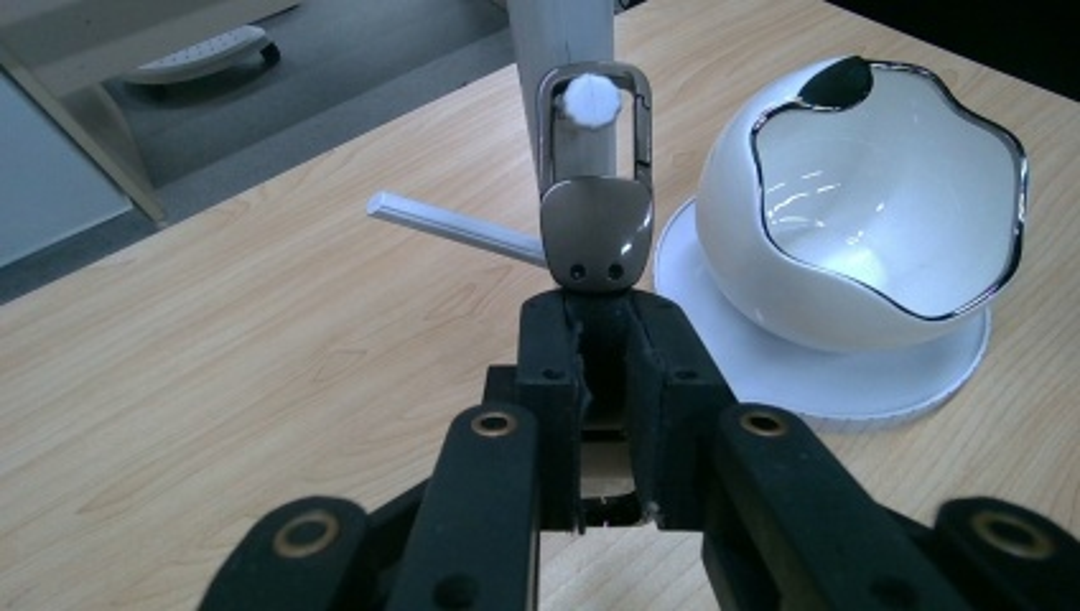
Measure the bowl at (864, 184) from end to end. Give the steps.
Actual size ≈ 13.5 cm
Edge pixels: (699, 203), (1025, 203)
Size in pixels = 1025 - 699 = 326 px
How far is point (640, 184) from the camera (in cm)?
10.5
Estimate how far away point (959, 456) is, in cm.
24.7
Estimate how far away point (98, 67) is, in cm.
110.8
